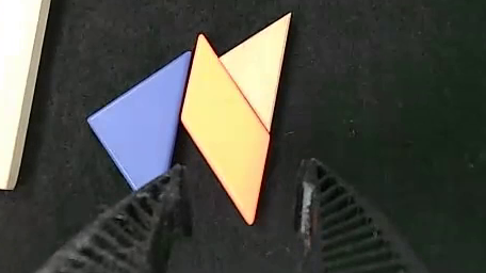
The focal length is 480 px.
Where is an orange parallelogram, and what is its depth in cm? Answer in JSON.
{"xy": [226, 124], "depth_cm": 18.5}
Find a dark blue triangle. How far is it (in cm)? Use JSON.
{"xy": [143, 118], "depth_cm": 18.4}
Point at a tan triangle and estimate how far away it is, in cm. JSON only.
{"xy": [261, 65], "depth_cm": 18.8}
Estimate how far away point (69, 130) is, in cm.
19.1
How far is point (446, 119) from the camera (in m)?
0.20
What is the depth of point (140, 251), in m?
0.10
